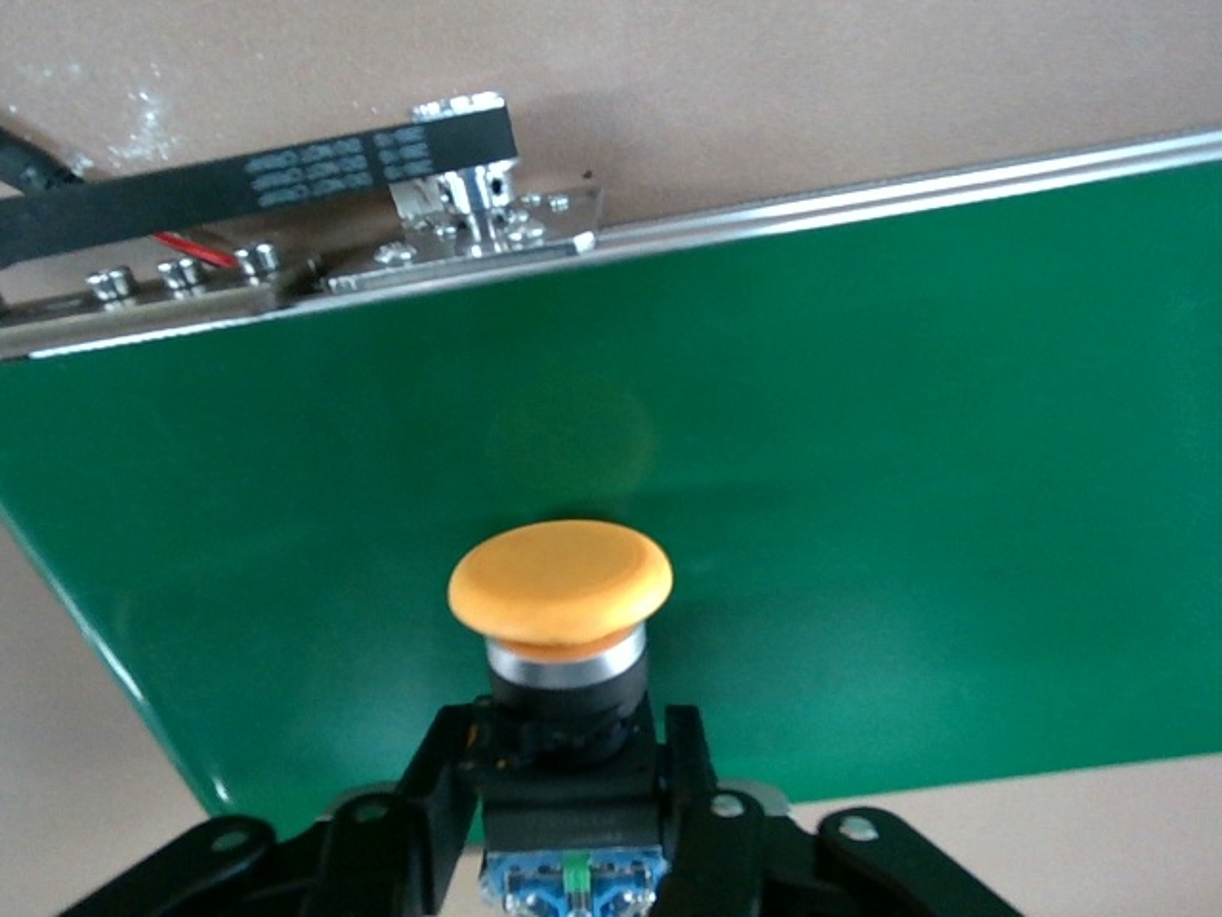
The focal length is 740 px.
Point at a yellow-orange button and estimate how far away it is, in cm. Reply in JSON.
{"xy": [566, 583], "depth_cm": 13.3}
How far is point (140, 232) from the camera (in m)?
0.135
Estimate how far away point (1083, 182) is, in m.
0.118
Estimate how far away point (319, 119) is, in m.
0.178
